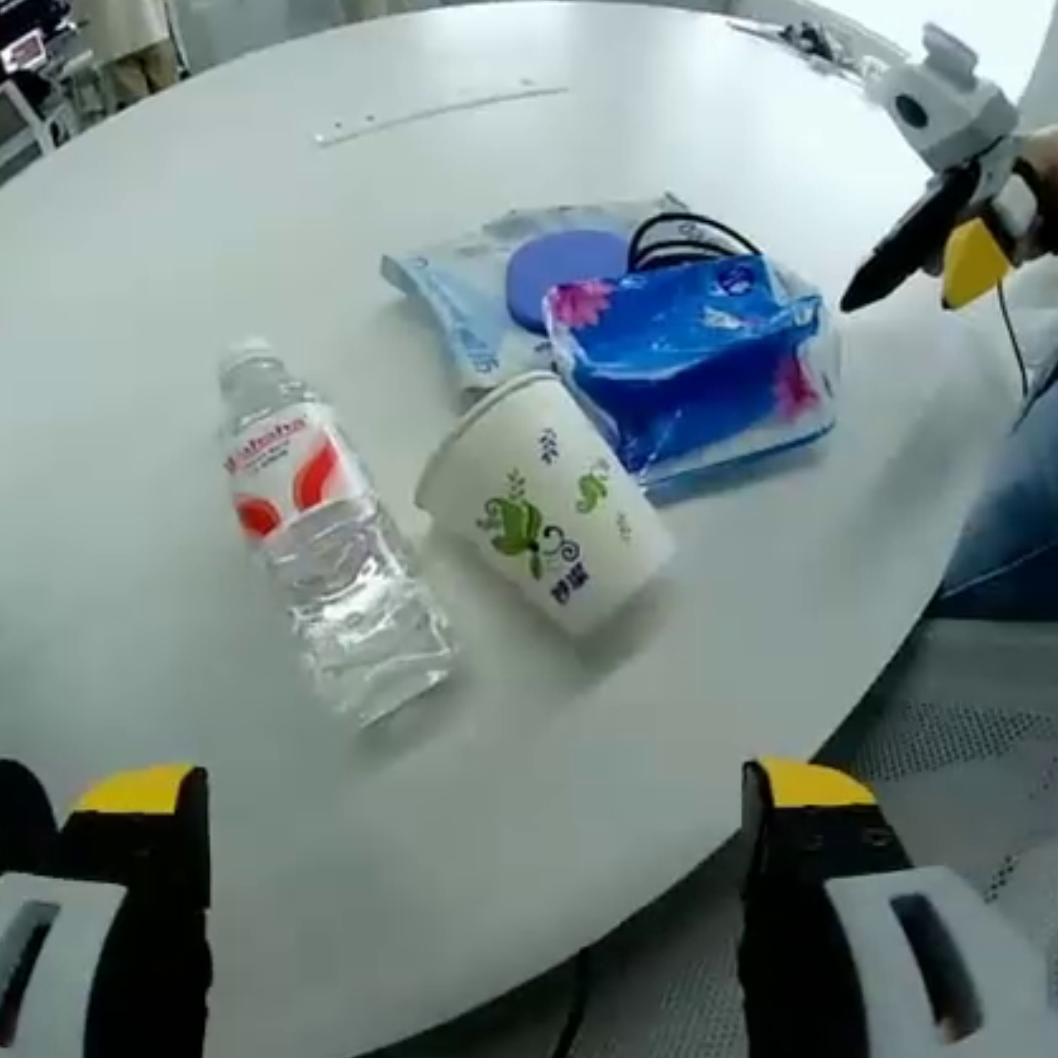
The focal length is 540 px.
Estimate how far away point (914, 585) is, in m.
0.219
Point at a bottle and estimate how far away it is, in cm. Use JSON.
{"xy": [370, 628], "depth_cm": 18.3}
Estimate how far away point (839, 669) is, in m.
0.205
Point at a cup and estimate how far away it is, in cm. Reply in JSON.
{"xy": [522, 479], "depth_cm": 17.6}
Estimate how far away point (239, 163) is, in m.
0.386
